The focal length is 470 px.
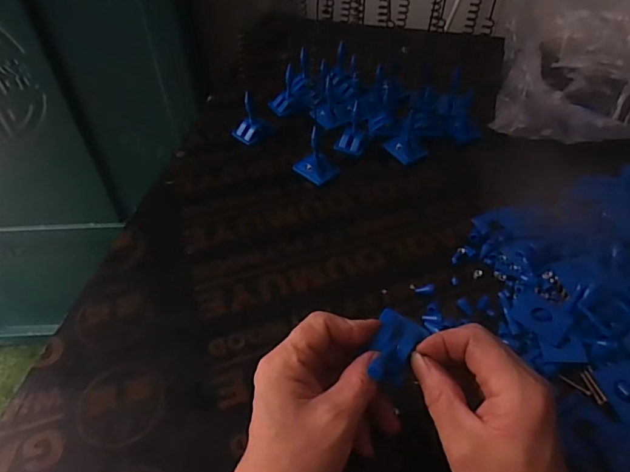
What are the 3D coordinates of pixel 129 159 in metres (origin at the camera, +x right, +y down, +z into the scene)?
(-0.352, -0.146, 0.898)

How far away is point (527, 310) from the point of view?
15.81 inches

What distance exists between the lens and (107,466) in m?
0.327

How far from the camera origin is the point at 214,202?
505 millimetres

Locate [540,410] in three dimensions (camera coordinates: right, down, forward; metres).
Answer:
(0.117, 0.090, 0.245)

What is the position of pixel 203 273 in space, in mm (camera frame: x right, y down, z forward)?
(-104, 35, 439)

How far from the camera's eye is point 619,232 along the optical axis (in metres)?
0.437

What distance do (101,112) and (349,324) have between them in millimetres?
711

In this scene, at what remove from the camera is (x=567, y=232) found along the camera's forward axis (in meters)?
0.454

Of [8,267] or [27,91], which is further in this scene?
[8,267]

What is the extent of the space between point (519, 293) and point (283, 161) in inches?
11.43

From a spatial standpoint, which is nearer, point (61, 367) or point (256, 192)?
point (61, 367)

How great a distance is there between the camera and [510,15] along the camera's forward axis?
0.550 meters

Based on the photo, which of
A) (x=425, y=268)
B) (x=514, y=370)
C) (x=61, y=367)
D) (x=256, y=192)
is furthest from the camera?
(x=256, y=192)

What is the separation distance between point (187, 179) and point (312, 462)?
35.8 cm

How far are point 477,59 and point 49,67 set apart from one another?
627mm

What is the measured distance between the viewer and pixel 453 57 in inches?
23.08

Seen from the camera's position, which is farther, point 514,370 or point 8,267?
point 8,267

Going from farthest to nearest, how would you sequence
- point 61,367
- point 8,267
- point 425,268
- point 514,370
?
1. point 8,267
2. point 425,268
3. point 61,367
4. point 514,370

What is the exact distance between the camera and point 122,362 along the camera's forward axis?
380mm

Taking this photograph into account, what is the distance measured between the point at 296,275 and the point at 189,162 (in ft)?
0.673

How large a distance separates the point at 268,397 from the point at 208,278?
0.194 m

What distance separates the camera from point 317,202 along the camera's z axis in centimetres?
50.4
